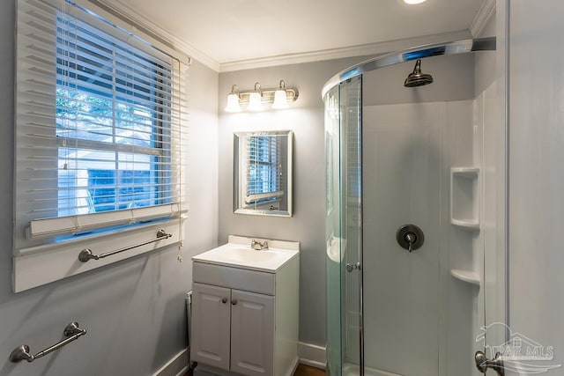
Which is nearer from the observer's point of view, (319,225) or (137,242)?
(137,242)

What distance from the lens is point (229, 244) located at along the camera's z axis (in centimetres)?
239

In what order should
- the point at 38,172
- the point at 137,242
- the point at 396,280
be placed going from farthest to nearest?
1. the point at 396,280
2. the point at 137,242
3. the point at 38,172

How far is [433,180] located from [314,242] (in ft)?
3.08

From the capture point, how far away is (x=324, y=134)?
7.00 feet

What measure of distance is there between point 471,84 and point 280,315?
6.35ft

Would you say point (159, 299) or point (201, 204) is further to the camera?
point (201, 204)

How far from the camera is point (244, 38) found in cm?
192

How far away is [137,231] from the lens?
1654mm

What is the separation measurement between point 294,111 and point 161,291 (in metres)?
1.62

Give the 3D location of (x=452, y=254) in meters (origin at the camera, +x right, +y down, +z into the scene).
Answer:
(1.09, 0.43, 1.81)

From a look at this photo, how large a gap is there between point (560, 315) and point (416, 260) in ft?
5.02

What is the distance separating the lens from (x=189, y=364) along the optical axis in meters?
2.10

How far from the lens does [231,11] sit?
62.7 inches

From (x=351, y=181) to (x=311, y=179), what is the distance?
1.74 feet

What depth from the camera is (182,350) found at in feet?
6.78

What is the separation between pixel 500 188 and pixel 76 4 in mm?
1833

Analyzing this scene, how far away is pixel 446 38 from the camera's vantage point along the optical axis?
1859 millimetres

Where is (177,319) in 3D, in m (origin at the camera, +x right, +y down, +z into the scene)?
(-0.75, 0.95, 2.04)

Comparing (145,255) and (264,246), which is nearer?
(145,255)

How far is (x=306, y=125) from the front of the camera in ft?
7.22

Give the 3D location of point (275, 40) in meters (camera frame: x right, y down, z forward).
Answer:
(-0.05, -1.02, 1.96)

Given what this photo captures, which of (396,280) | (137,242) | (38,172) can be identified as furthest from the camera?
(396,280)
